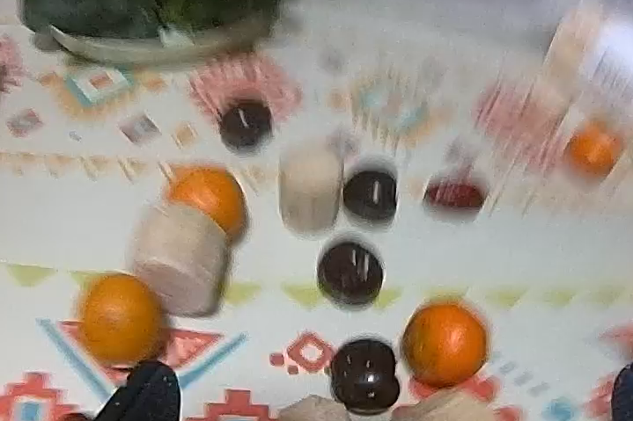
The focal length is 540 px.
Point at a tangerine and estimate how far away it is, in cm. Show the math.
Position in the image: (443, 343)
Opposite edges: (425, 305), (466, 379)
Size in the image = sqrt((466 - 425)^2 + (379 - 305)^2) = 85 px
True size: about 3.2 cm
Depth = focal length * true size / size in the image = 540 * 3.2 / 85 = 20.3 cm
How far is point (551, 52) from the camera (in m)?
0.434
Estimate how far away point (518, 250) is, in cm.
27.2
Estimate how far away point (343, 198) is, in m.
0.253
